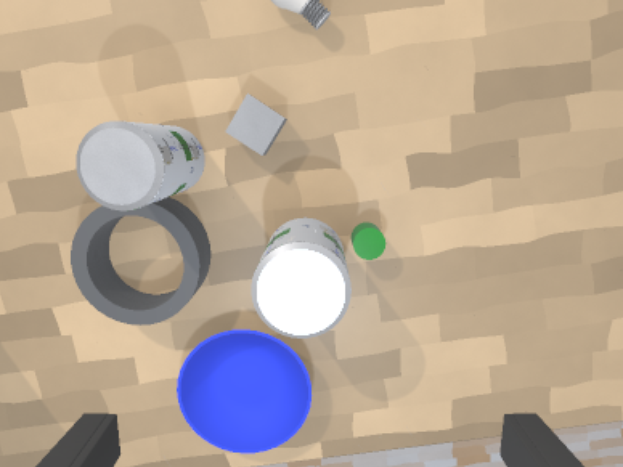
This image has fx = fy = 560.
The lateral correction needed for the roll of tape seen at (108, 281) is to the left.
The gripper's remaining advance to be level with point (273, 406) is 35.7 centimeters.
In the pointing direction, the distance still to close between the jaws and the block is 33.3 centimeters.
